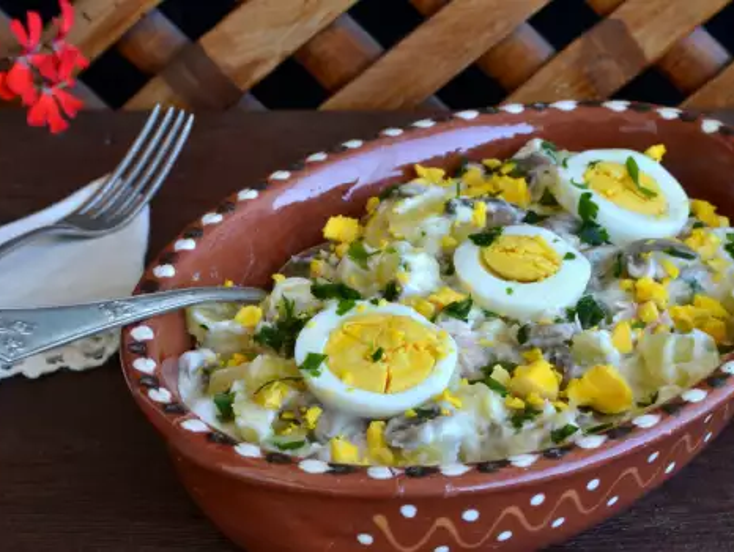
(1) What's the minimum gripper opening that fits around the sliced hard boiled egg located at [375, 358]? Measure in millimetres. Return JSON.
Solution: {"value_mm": 37}
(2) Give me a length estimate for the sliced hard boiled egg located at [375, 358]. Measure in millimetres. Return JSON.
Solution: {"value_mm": 53}
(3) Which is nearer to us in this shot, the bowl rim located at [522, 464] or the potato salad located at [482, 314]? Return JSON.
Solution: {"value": "bowl rim"}
